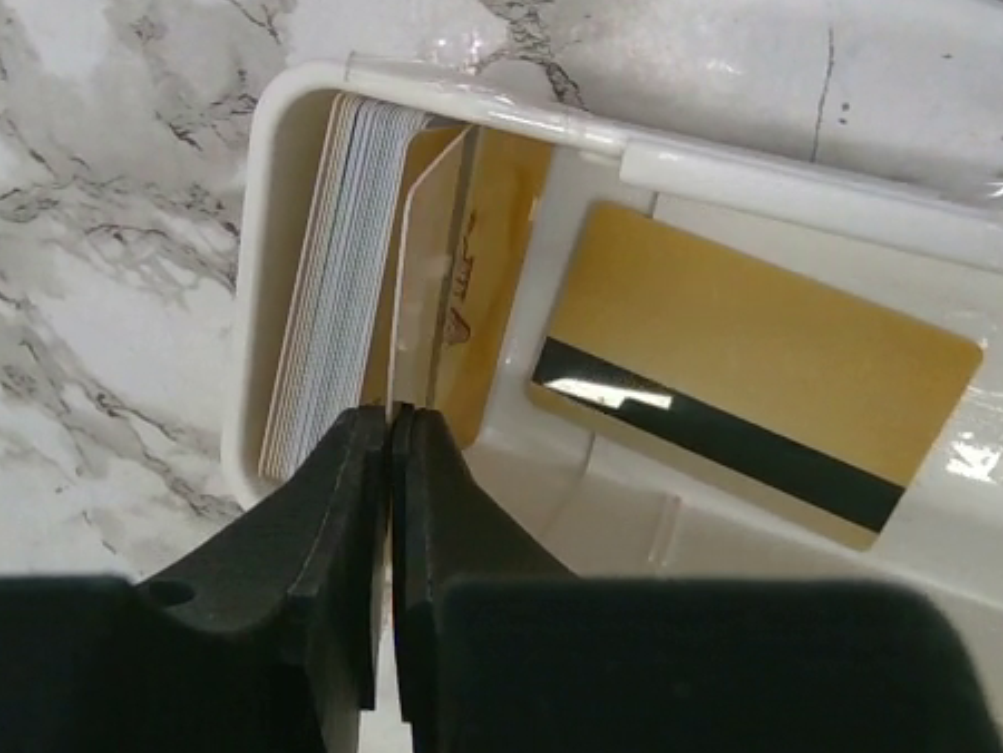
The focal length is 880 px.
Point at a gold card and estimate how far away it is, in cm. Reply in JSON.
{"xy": [689, 350], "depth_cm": 19.9}
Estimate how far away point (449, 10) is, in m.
0.20
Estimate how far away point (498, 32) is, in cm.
20.2
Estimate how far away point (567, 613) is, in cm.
3.3
